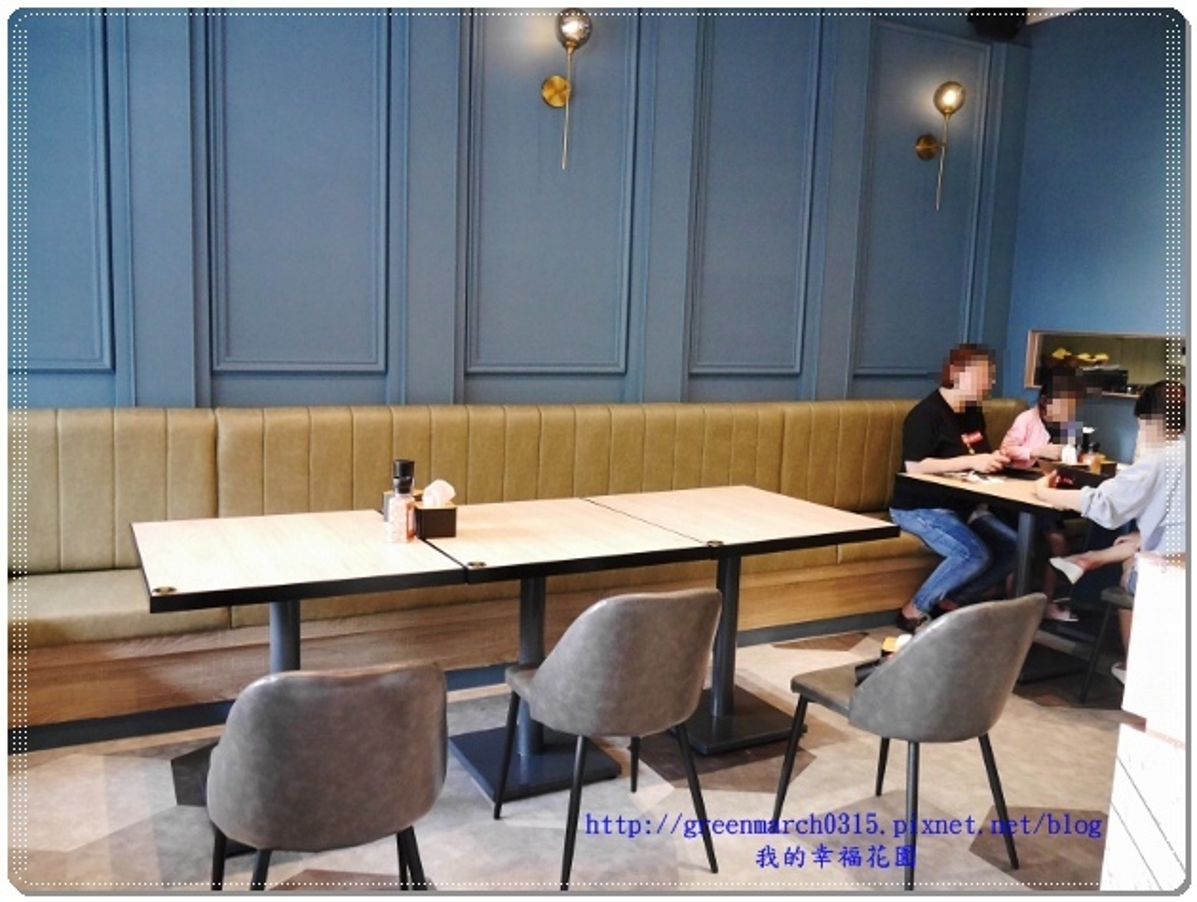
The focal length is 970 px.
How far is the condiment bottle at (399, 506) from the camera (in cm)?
276.1
